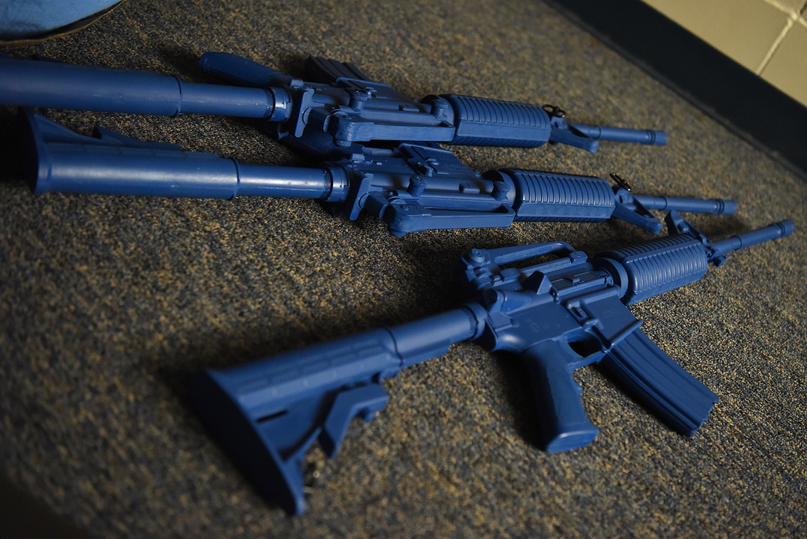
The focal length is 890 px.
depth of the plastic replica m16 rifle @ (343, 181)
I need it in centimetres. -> 92.6 centimetres.
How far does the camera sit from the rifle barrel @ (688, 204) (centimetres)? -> 120.5 centimetres.
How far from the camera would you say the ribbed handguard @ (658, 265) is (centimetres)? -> 102.1 centimetres.
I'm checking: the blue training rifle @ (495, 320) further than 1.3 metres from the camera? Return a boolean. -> False
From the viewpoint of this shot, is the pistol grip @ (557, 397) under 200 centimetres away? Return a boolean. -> True
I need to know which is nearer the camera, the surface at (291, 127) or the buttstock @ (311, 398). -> The buttstock @ (311, 398).
